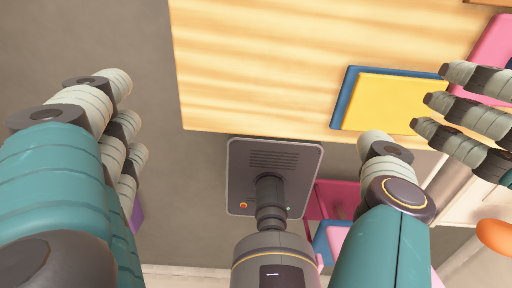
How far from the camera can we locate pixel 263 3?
41.2 centimetres

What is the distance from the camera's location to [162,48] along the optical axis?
1.128 m

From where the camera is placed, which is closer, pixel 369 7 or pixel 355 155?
pixel 369 7

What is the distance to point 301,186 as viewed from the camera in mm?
1282

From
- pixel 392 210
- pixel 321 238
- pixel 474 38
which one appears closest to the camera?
pixel 392 210

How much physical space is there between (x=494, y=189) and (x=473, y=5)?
106.2cm

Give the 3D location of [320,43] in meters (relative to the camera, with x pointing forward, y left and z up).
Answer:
(0.449, -0.138, 0.215)

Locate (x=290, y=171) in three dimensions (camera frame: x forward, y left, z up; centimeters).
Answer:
(121.9, -20.1, -16.0)

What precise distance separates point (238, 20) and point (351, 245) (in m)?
0.453

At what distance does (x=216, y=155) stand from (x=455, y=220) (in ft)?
4.815

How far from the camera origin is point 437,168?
109.9cm

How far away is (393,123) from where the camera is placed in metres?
0.510

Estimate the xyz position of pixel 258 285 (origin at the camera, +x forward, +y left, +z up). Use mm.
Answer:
(667, -8, -451)

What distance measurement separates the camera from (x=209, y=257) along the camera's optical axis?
7.421 ft

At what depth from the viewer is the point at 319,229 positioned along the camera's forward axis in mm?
1216

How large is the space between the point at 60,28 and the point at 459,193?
2179mm

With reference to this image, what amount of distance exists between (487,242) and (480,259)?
4.773ft

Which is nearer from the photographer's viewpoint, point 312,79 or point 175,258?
point 312,79

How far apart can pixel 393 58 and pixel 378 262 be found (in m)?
0.512

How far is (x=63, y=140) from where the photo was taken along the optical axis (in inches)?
3.23

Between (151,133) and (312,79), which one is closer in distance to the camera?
(312,79)

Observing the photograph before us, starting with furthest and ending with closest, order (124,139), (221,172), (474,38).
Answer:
1. (221,172)
2. (474,38)
3. (124,139)

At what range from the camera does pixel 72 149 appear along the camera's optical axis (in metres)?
0.080
